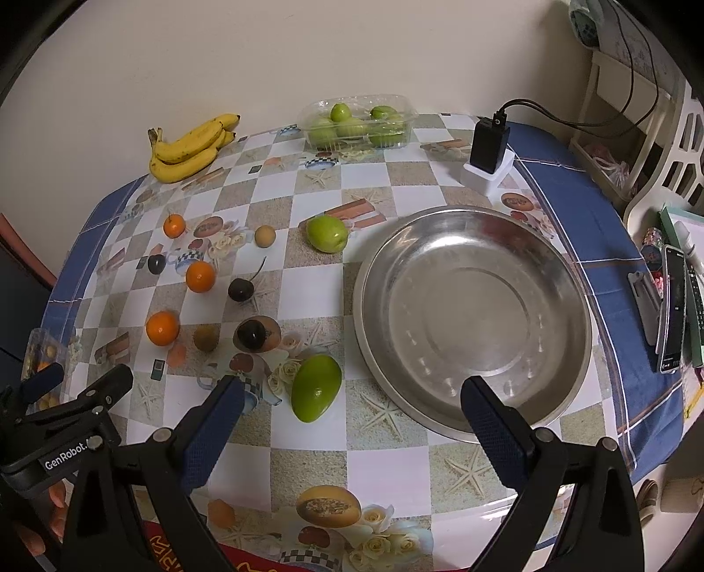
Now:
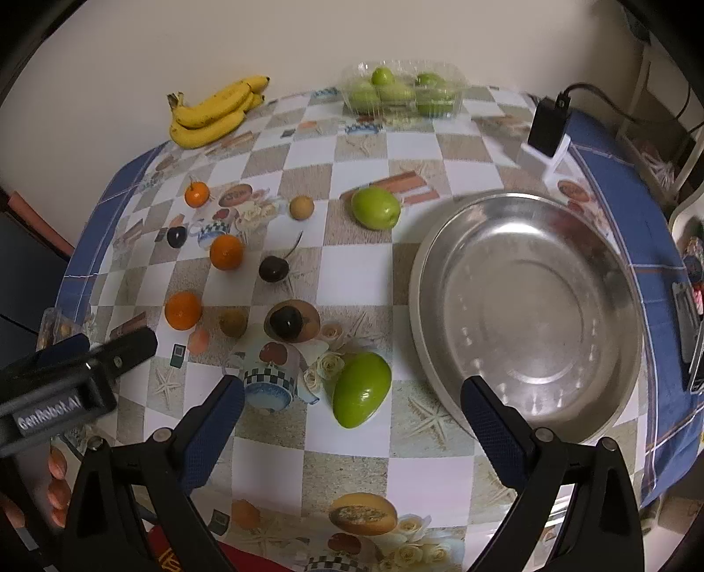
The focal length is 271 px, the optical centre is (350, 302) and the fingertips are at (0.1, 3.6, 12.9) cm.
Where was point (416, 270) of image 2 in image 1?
[359, 284]
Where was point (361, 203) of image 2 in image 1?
[314, 230]
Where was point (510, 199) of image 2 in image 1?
[448, 214]
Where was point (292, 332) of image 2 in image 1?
[257, 343]
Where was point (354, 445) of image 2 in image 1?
[314, 441]
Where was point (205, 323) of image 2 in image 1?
[182, 340]
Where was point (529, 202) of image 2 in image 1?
[466, 214]
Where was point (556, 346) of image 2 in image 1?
[502, 340]
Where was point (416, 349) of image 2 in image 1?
[361, 351]
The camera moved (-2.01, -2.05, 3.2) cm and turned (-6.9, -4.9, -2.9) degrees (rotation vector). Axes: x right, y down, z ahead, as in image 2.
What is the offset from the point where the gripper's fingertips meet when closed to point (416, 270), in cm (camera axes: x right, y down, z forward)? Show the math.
Match in image 1: (359, 284)
Lens distortion: small
Corrected for the turn = (359, 284) rotated by (6.9, 4.9, 2.9) degrees = (384, 252)
Parallax in x = 384 - 416 = -32 px
Pixels from centre = 384 - 350 = 34 px
Depth = (focal length * move right - pixels from centre * move ahead) / parallax = (271 * (-2.01) - 34 * 3.2) / (-32) = (-544.71 - 108.8) / (-32) = -653.51 / (-32) = 20.4 cm
Right of the camera: about 5.1 cm
Down from the camera: about -2.5 cm
From the fingertips = (right, down, depth) - fingertips = (5.1, -2.5, 20.4) - (0.1, 3.6, 12.9) = (5.0, -6.1, 7.5) cm
Between the fingers? no
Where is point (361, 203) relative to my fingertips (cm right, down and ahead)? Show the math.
Match in image 1: (314, 230)
Lens distortion: too large to triangulate
Estimated depth: about 23.2 cm
Right of the camera: about 0.9 cm
Down from the camera: about -8.9 cm
From the fingertips = (right, down, depth) - fingertips = (0.9, -8.9, 23.2) - (0.1, 3.6, 12.9) = (0.8, -12.5, 10.3) cm
Between the fingers? no
